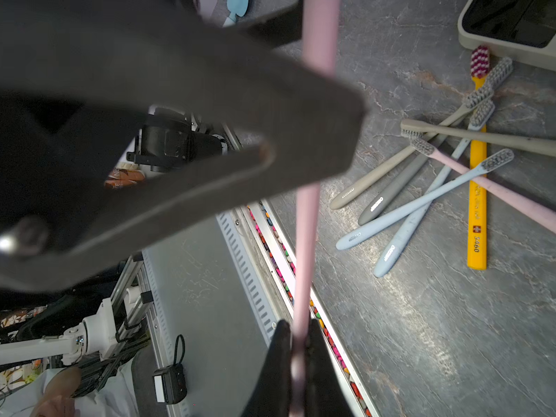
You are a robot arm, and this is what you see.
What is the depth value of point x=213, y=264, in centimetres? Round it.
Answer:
48 cm
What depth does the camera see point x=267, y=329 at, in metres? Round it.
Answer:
0.38 m
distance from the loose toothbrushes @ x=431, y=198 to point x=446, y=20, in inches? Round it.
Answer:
6 in
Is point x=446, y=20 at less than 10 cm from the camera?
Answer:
nope
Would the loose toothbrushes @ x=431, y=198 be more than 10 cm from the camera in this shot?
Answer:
yep
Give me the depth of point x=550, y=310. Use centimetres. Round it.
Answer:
17 cm
